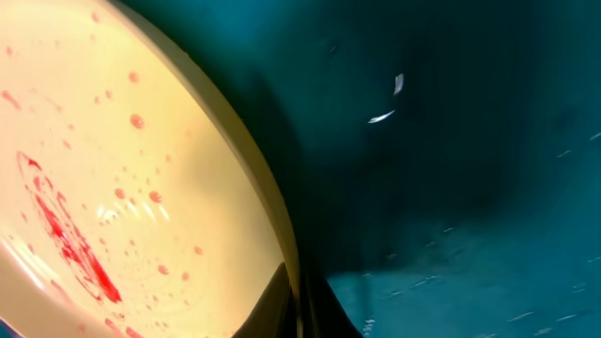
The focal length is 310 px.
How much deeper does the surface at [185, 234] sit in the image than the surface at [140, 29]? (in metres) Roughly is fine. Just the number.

0.03

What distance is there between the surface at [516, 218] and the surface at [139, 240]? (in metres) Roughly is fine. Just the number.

0.13

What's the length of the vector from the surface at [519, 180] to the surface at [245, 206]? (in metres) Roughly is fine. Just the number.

0.08

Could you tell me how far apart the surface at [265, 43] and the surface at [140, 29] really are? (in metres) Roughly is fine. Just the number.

0.04

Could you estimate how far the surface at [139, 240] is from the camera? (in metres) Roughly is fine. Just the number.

0.12

